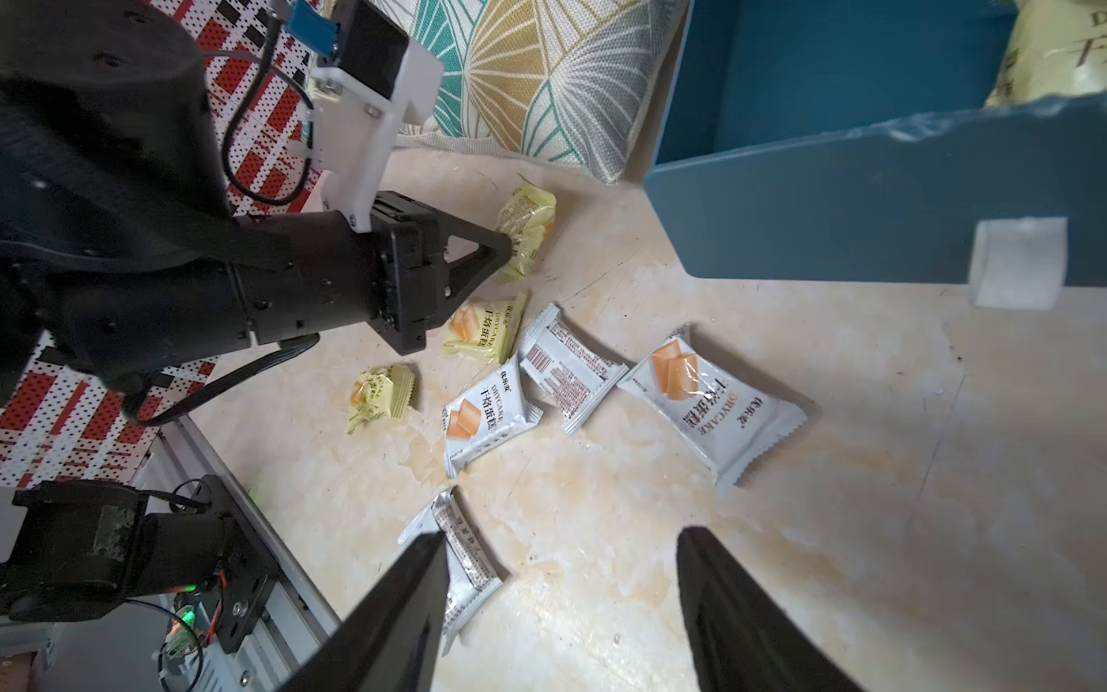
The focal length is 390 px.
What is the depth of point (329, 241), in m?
0.184
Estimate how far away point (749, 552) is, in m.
0.192
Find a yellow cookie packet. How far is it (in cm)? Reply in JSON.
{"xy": [382, 387], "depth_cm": 32.8}
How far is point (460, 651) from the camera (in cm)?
24.4
